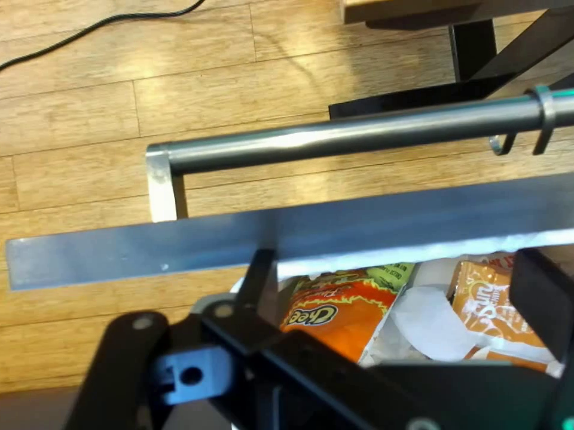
Depth comparison of the spot at pixel (430, 412) and the spot at pixel (225, 116): the farther is the spot at pixel (225, 116).
Measured from the camera, the spot at pixel (202, 281) is 104.5 centimetres away.
In this image, the depth of the spot at pixel (99, 95) is roughly 106.2 centimetres.
The direct distance between the spot at pixel (99, 95) and the spot at pixel (225, 116) works out to 30.4 centimetres.
